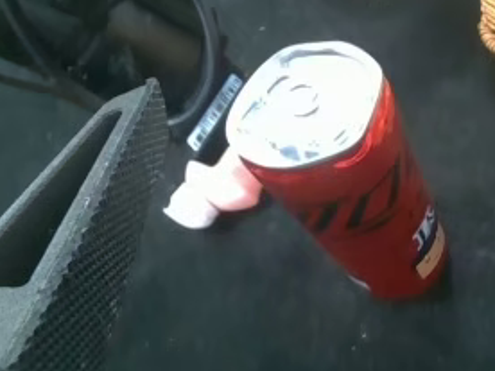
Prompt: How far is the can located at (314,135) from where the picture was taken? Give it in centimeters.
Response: 19.3cm

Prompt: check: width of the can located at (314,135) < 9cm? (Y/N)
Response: Y

